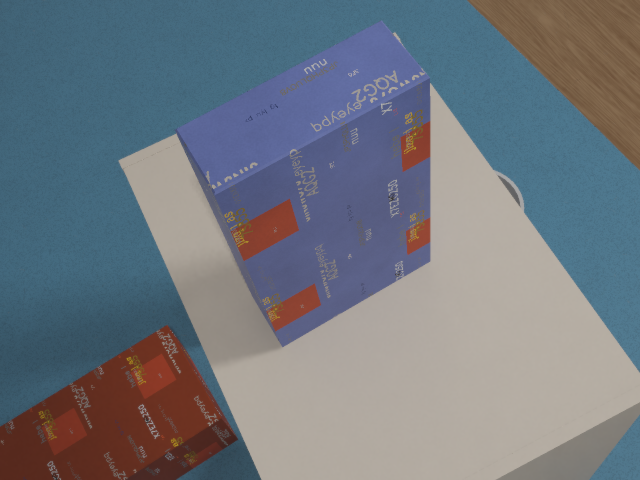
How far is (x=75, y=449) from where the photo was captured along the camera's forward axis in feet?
2.181

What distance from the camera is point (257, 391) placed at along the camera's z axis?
0.434 m

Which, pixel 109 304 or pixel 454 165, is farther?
pixel 109 304

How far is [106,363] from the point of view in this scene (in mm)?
696

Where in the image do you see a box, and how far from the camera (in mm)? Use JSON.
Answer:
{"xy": [322, 179], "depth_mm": 334}

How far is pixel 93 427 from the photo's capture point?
67.1 cm

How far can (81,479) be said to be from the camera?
2.142 feet

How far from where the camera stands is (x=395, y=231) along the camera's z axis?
1.327ft

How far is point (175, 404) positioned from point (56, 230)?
267 mm

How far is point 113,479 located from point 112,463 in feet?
0.041

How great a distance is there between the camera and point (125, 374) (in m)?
0.689

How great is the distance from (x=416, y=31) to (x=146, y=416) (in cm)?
49.8

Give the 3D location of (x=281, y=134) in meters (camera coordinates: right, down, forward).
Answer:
(-0.014, -0.039, 0.312)

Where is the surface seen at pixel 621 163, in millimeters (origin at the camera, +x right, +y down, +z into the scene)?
(288, -73, 803)

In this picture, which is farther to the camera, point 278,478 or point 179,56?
point 179,56

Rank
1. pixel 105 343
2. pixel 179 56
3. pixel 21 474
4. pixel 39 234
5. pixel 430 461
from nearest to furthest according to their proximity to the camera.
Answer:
pixel 430 461 < pixel 21 474 < pixel 105 343 < pixel 39 234 < pixel 179 56

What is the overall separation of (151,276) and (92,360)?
0.095m

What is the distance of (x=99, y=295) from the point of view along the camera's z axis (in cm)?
80.3
